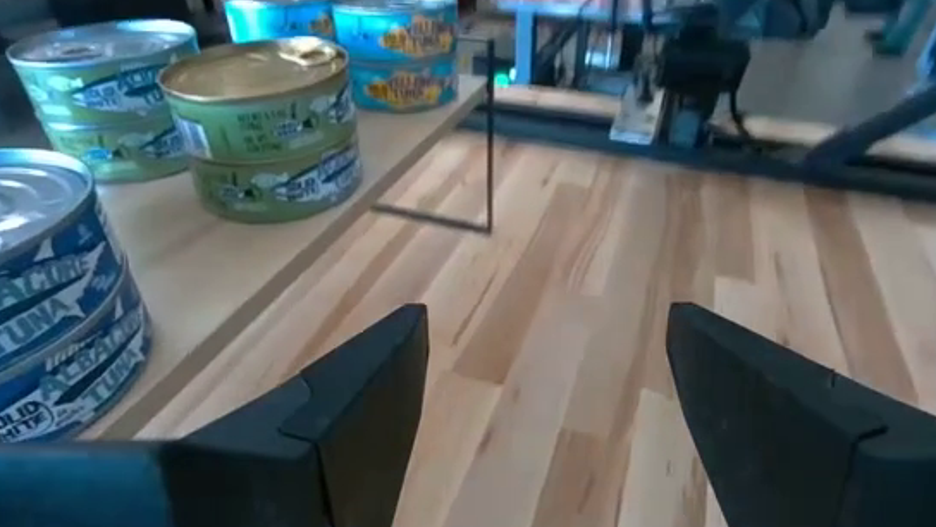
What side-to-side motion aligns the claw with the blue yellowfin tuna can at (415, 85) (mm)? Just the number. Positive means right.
-70
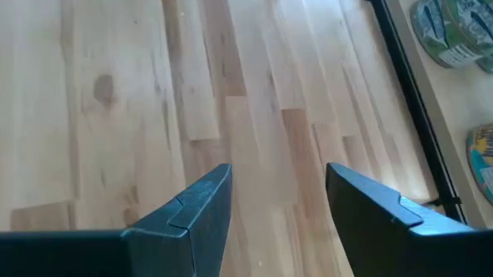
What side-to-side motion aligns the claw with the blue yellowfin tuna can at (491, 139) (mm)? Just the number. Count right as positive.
190
